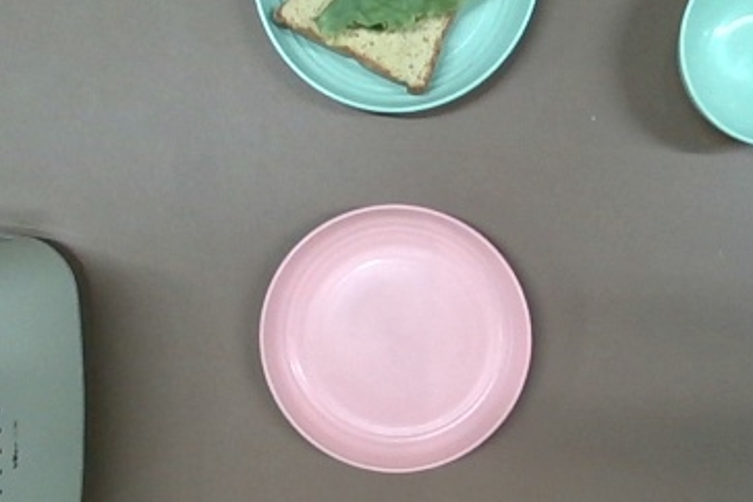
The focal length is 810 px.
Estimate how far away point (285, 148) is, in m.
0.595
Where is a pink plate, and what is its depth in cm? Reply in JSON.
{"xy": [393, 314], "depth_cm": 60.7}
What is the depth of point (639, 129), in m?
0.577
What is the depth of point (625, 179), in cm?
58.3
